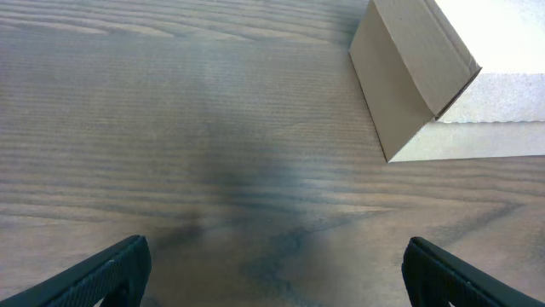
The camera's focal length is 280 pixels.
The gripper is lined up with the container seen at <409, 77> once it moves 9.3 cm right and 3.6 cm up.
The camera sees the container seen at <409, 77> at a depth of 18.8 cm.
